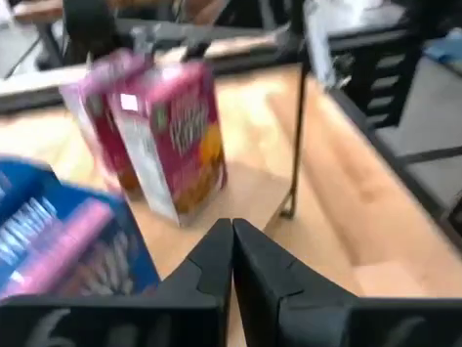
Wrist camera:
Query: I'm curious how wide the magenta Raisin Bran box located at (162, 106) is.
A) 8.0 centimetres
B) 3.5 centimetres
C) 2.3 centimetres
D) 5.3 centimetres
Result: A
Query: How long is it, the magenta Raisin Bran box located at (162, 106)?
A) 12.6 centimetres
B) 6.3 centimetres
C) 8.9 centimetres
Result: A
